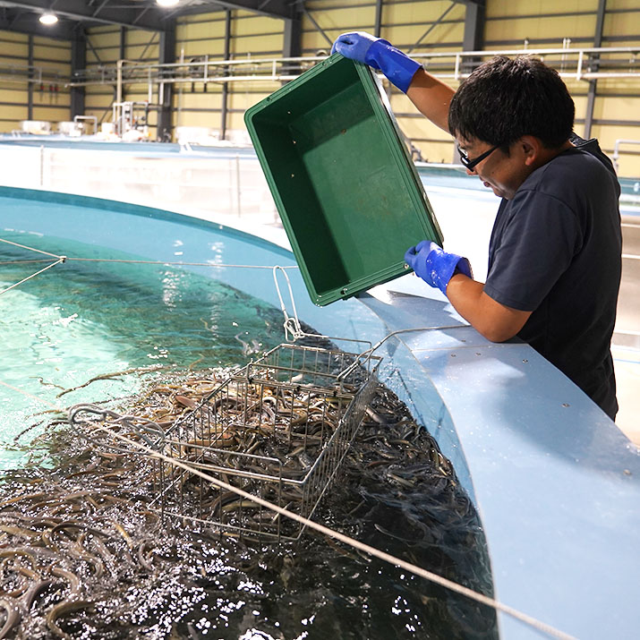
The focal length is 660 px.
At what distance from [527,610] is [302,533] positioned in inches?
39.3

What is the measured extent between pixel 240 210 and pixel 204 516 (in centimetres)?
510

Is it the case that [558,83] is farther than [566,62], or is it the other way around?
[566,62]

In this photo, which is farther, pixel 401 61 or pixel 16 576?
pixel 401 61

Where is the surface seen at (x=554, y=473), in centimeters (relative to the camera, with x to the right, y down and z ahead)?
(36, 24, 102)

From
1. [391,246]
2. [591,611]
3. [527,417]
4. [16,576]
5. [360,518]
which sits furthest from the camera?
[391,246]

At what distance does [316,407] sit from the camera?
2406mm

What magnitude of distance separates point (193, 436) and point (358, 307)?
138cm

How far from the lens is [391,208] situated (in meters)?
2.23

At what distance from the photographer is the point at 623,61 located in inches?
496

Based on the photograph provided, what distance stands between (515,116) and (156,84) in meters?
21.1

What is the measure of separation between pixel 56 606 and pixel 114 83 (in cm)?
2246

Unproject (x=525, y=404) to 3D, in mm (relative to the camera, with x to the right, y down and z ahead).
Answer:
(396, 162, 1275)

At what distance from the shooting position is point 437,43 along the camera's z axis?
15227 mm

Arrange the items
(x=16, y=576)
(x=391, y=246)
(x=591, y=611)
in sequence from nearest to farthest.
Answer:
1. (x=591, y=611)
2. (x=16, y=576)
3. (x=391, y=246)

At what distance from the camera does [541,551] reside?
85 cm

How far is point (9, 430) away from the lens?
8.11 ft

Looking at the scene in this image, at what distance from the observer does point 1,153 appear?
29.9 ft

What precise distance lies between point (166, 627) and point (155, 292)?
3388 millimetres

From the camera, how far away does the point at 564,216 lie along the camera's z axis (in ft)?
4.46

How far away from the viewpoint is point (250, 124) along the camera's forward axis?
7.53 ft

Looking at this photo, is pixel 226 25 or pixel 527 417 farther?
pixel 226 25

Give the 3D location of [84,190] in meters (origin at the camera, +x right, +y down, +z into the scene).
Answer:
(-3.02, -1.67, 8.52)
